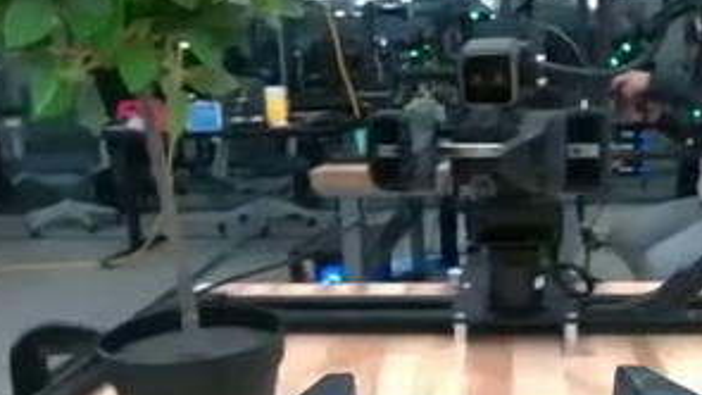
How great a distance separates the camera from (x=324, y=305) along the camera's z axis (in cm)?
87.7

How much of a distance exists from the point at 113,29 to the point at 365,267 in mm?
2138

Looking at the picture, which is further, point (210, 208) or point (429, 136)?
point (210, 208)

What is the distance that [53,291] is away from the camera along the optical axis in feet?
14.930

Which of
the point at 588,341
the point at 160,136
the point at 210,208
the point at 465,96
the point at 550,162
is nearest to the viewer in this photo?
the point at 160,136

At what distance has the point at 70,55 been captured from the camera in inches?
16.65

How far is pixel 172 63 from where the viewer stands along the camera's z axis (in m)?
0.439

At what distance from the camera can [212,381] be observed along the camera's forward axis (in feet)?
1.593

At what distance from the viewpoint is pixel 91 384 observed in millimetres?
696

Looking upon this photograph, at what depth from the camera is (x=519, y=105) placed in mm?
603

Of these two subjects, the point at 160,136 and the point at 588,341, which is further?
the point at 588,341

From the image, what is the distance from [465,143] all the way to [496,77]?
0.186 ft

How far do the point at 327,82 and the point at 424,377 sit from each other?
4.544 metres

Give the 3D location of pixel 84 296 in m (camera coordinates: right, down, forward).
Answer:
(-1.477, 0.559, 4.383)

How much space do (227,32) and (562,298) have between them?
482 mm

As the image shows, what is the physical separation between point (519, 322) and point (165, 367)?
15.84 inches

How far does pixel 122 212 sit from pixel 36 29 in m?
5.603

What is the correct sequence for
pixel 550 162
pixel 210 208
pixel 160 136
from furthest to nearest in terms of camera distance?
pixel 210 208
pixel 550 162
pixel 160 136

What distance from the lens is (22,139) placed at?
5.851 meters

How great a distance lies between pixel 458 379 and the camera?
67.2 cm

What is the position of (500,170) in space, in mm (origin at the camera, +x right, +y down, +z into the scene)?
(114, -20, 580)

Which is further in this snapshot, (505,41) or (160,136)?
(505,41)

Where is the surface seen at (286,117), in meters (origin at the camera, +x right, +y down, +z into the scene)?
(-0.401, -0.502, 5.084)
